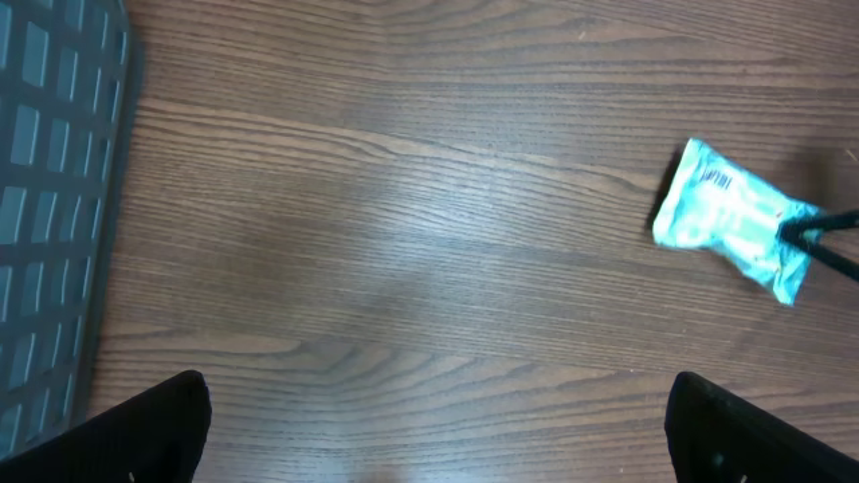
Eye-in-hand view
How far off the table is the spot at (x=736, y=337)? 0.0 inches
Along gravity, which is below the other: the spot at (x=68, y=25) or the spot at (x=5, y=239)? the spot at (x=68, y=25)
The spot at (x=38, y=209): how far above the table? 3.5 inches
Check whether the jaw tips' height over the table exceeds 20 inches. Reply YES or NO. NO
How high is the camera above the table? 13.2 inches
